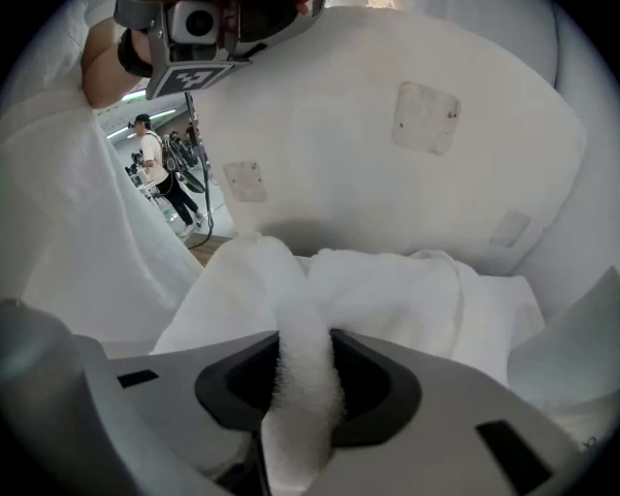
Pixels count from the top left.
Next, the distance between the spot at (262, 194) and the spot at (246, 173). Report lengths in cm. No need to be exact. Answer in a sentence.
As the crow flies, the spot at (262, 194) to the spot at (246, 173) is 3cm.

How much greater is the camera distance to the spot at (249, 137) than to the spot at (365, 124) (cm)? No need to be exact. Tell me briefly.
Depth-wise, the spot at (249, 137) exceeds the spot at (365, 124) by 3cm.

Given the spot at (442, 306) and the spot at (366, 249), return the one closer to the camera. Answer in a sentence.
Out of the spot at (442, 306) and the spot at (366, 249), closest to the camera is the spot at (442, 306).

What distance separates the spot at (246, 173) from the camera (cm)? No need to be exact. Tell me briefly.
The depth of the spot at (246, 173) is 18cm.

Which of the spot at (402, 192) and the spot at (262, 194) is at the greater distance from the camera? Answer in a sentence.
Measured from the camera, the farther of the spot at (402, 192) and the spot at (262, 194) is the spot at (262, 194).

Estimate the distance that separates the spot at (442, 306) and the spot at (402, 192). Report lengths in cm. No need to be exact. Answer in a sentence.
The estimated distance from the spot at (402, 192) to the spot at (442, 306) is 12cm.

